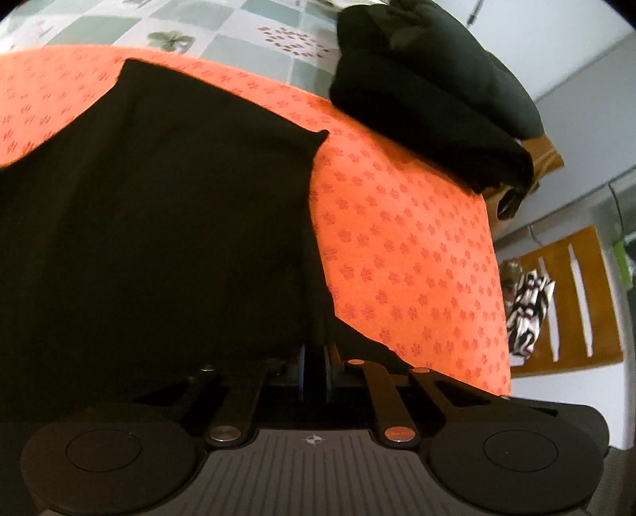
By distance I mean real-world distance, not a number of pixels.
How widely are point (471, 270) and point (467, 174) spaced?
11.9 cm

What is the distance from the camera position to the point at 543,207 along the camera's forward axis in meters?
0.842

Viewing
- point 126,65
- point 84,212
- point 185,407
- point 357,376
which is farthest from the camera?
point 126,65

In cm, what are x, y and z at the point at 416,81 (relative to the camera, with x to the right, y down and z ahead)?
(9.3, -17.6, 22.2)

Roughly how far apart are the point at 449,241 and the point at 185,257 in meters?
0.254

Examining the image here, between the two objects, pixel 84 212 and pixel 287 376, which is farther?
pixel 84 212

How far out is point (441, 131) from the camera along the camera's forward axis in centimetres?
24.5

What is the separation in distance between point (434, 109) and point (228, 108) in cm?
18.3

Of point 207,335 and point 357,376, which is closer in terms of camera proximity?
point 357,376

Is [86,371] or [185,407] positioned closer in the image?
[185,407]

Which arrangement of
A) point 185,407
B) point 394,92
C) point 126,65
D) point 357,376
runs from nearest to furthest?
point 185,407, point 357,376, point 126,65, point 394,92

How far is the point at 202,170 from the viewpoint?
16.5cm

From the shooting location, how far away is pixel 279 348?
0.516 feet

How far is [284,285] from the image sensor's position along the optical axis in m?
0.173

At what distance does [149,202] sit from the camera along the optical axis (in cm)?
14.1

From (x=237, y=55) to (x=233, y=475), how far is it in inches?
13.19

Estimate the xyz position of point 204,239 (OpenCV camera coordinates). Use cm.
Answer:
(-6.1, -1.8, 15.3)

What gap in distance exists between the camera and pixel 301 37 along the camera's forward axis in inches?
12.47

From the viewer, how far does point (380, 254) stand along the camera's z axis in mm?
228

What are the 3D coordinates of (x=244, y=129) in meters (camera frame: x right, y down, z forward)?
(-0.051, -0.101, 0.191)

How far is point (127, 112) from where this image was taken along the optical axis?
0.146 metres

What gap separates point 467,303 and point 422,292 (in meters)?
0.072

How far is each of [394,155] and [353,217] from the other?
0.377 ft
